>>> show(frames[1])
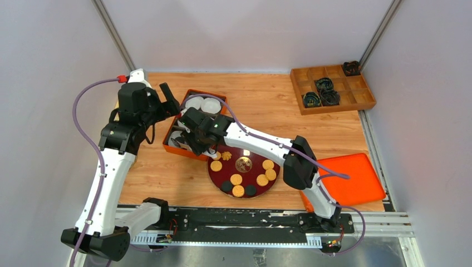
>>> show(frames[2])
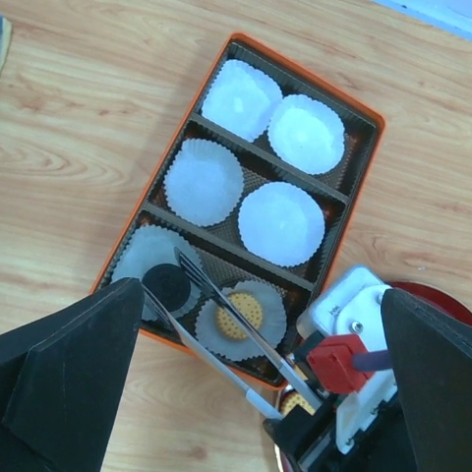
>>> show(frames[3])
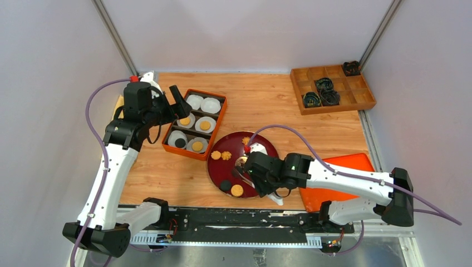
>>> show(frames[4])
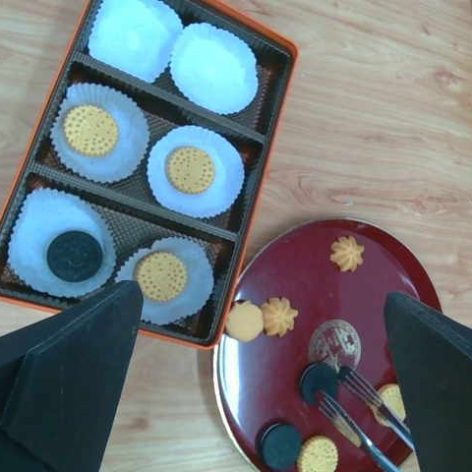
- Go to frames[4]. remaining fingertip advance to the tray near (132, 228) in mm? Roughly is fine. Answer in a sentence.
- The axial distance from the jaws to the tray near (132, 228) is 183 millimeters.
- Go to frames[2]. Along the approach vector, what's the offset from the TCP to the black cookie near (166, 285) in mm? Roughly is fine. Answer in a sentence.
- Depth-wise, along the approach, the black cookie near (166, 285) lies in front of the fingers by 153 millimeters.
